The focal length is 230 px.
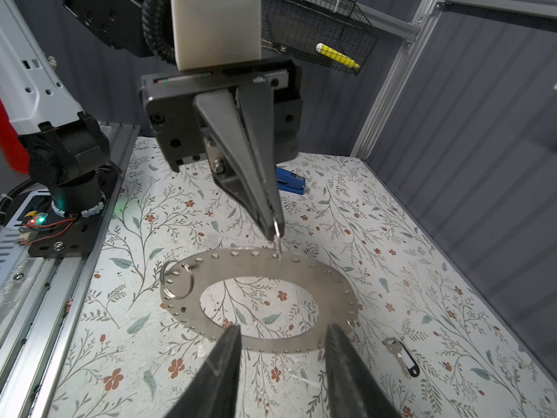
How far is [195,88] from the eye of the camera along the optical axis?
13.4cm

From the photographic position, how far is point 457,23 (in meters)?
0.565

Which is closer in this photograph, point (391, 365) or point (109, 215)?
point (391, 365)

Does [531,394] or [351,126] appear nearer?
[531,394]

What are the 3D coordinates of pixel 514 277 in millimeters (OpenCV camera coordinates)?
(485, 131, 471)

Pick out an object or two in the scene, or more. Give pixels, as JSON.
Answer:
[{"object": "large flat grey metal keyring", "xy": [323, 286]}]

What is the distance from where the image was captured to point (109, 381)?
267 mm

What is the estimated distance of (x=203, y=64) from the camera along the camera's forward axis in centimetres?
14.7

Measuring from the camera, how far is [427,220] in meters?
0.652

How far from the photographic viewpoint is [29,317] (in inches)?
11.54

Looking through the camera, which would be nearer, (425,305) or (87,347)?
(87,347)

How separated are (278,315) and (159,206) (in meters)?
0.294

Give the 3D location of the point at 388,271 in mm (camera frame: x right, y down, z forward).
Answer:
(228, 121, 483)

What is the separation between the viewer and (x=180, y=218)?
0.452m

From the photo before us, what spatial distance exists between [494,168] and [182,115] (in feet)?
2.109

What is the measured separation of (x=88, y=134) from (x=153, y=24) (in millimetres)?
244

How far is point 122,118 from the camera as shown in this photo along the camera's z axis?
24.96 inches

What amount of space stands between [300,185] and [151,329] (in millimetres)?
408
